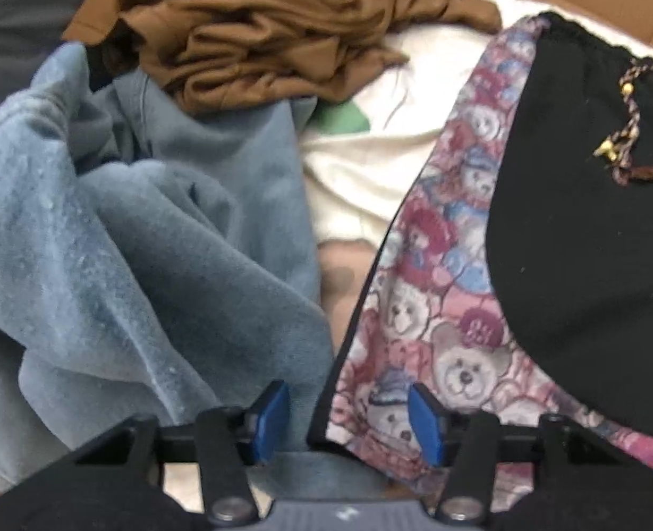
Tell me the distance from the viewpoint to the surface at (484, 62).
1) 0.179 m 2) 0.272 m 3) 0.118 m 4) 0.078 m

2

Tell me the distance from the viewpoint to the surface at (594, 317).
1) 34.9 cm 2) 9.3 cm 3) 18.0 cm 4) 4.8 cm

3

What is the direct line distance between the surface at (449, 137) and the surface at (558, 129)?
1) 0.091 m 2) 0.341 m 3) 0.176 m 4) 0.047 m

1

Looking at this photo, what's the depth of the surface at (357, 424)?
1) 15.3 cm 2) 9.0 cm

1

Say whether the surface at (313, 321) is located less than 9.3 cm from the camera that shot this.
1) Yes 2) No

2

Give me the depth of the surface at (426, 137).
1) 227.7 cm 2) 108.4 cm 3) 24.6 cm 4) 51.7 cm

3

